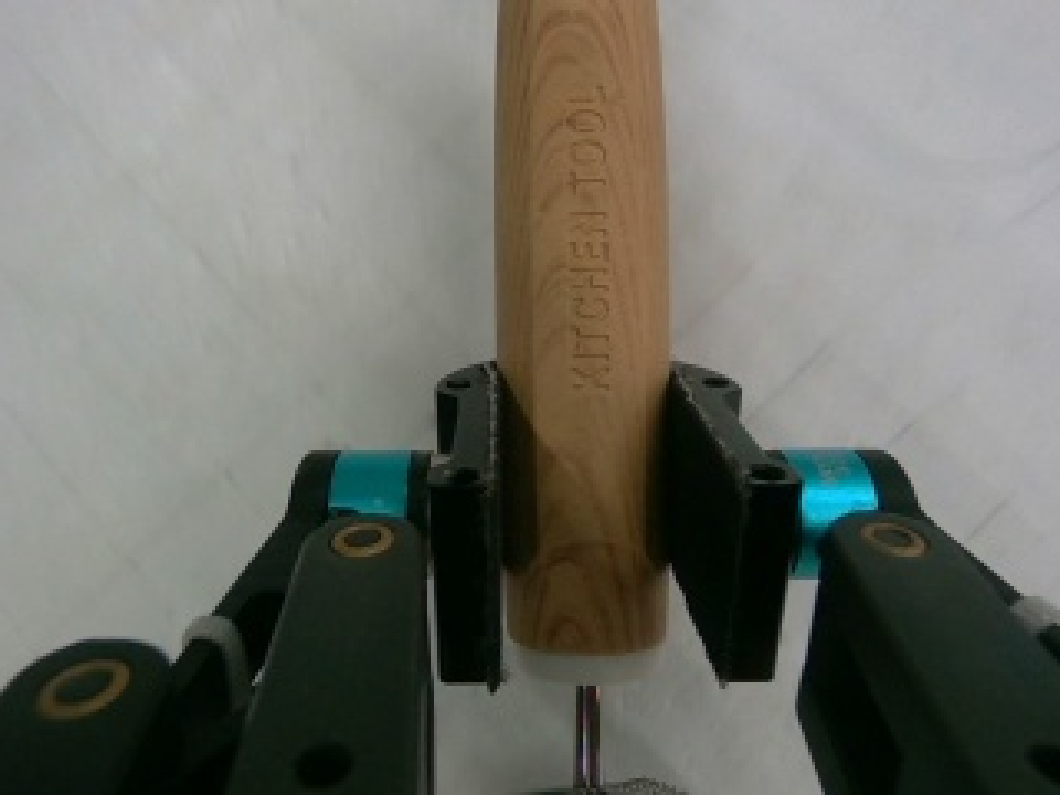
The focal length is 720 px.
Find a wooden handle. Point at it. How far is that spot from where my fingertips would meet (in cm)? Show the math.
Where the fingertips would meet: at (563, 439), depth ≈ 11.2 cm
Wooden handle: at (581, 173), depth ≈ 9.1 cm
Ahead = object depth − fingertip depth = 9.1 − 11.2 = -2.1 cm
Right of the fingertips ≈ 0.1 cm
Down from the fingertips ≈ -3.5 cm
Straight-line distance = √(ahead² + right² + down²) = √((-2.1)² + 0.1² + (-3.5)²) = 4.1 cm
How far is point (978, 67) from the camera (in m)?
0.13
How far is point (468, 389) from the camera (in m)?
0.09
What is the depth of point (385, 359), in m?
0.13
